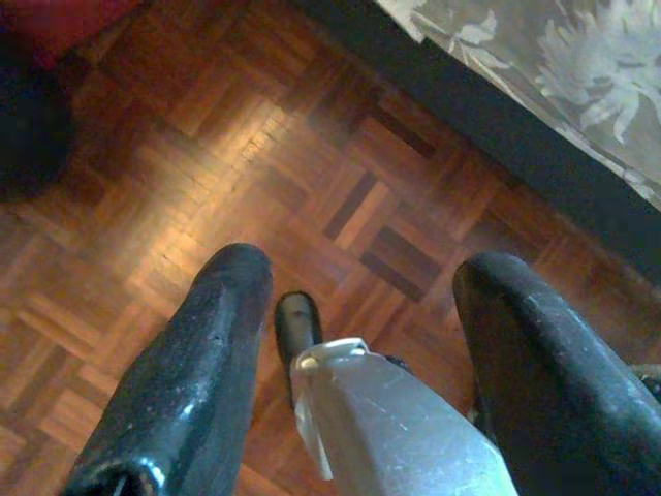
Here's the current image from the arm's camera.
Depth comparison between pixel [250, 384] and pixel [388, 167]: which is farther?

pixel [388, 167]

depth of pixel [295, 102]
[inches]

about 26.2 inches

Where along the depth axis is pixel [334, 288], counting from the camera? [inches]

about 26.8 inches

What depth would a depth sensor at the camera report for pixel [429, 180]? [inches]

about 27.1 inches

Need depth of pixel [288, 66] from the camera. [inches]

about 26.1 inches

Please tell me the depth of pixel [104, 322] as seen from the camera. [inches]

about 25.0 inches

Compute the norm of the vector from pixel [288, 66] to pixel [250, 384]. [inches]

about 26.3 inches

